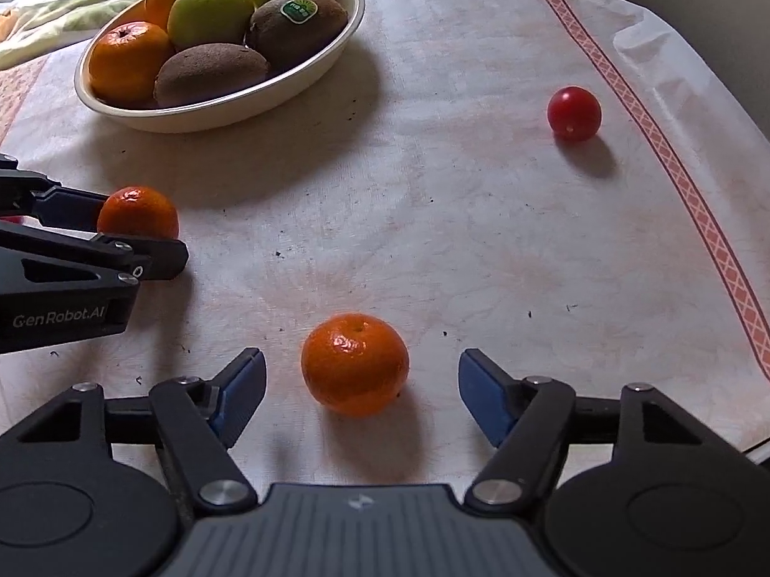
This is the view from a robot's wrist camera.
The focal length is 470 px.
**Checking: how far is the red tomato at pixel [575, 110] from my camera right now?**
Its depth is about 22.2 cm.

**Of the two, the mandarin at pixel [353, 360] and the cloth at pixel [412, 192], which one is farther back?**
I'd go with the cloth.

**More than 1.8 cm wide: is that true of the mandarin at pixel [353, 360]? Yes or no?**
Yes

